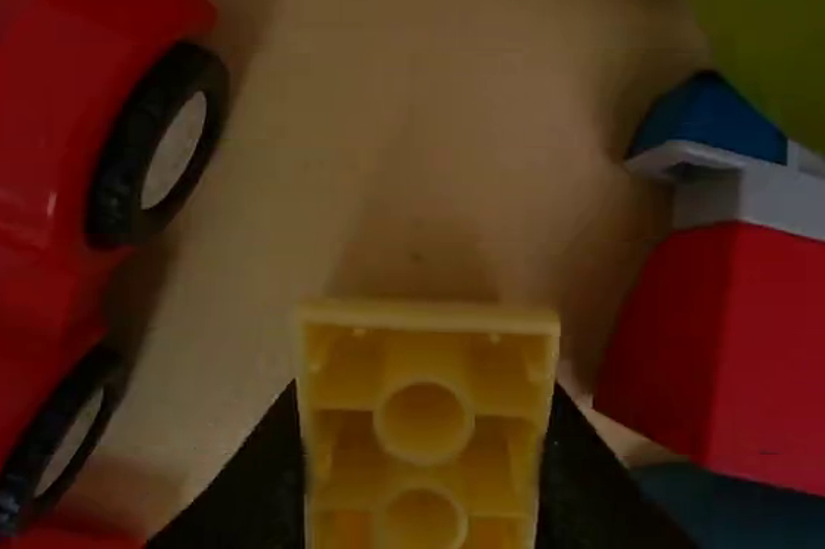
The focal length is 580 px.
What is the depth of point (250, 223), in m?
0.092
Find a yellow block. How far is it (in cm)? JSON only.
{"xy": [424, 421], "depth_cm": 7.1}
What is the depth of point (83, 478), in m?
0.105
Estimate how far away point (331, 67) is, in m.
0.085
